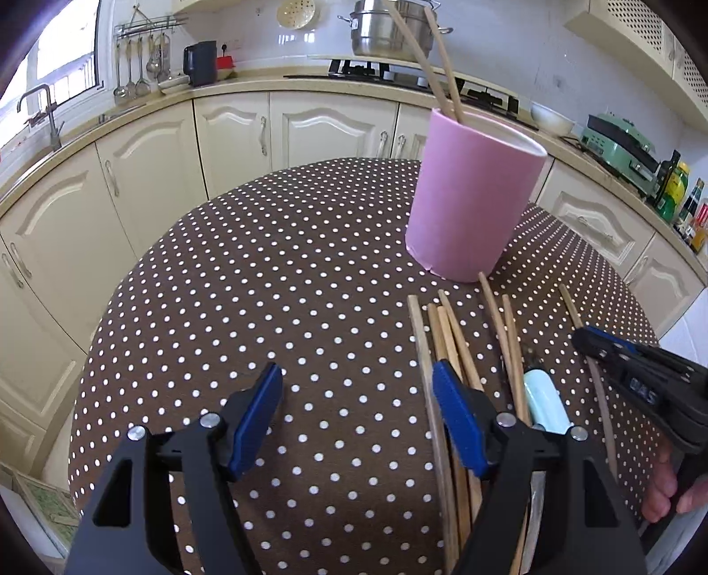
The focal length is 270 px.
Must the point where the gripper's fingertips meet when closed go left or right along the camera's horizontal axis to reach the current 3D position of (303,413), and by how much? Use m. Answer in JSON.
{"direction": "left", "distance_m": 0.026}

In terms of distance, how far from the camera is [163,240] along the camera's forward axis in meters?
0.20

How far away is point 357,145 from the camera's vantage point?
680mm

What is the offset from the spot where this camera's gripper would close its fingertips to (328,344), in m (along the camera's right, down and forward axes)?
(-0.016, -0.008, 0.021)

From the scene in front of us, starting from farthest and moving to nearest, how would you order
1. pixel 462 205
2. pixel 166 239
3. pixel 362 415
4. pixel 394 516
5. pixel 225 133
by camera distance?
pixel 225 133 > pixel 166 239 > pixel 462 205 > pixel 362 415 > pixel 394 516

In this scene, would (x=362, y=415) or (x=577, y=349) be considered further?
(x=577, y=349)

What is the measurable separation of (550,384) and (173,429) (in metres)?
0.21

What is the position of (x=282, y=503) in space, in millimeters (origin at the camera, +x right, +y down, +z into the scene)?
(-33, 92, 93)

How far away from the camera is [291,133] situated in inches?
28.42

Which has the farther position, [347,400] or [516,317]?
[516,317]

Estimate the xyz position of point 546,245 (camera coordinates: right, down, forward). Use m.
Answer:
(0.217, -0.058, 0.252)

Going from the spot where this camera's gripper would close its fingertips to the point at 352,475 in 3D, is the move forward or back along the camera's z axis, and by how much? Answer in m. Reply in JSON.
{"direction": "back", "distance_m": 0.025}

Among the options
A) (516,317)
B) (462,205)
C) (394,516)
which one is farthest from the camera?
(516,317)

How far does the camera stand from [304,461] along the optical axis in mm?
108

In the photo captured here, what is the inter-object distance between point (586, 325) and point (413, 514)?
214mm

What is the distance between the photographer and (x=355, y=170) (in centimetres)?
31.0

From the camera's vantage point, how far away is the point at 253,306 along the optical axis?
16.3cm

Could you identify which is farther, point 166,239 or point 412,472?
point 166,239

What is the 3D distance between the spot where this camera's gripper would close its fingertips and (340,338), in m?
0.03

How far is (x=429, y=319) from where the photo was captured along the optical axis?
0.17 m

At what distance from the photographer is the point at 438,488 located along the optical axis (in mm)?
102

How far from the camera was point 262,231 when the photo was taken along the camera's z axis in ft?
0.70

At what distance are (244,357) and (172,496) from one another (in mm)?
90

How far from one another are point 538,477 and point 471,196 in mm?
167

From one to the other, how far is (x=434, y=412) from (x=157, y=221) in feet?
3.84

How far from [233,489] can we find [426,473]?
0.300ft

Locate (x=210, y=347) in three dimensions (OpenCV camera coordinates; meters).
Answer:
(-0.085, 0.030, 0.141)
